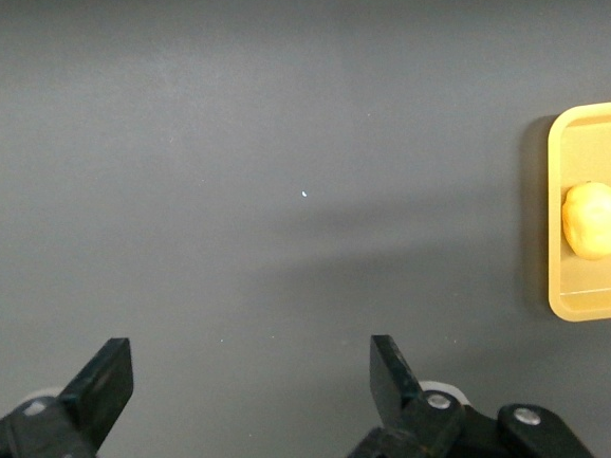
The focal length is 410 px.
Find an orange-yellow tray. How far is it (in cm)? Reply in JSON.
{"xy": [581, 134], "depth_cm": 49.3}
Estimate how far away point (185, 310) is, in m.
0.527
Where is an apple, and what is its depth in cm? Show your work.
Position in the image: (588, 206)
Edges: (587, 182), (587, 258)
Apparent size = 258 - 182 = 76 px
Real size ≈ 9.0 cm
Depth = focal length × real size / apparent size = 410 × 9.0 / 76 = 48.6 cm
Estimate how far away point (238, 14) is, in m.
0.469
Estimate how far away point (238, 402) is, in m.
0.550
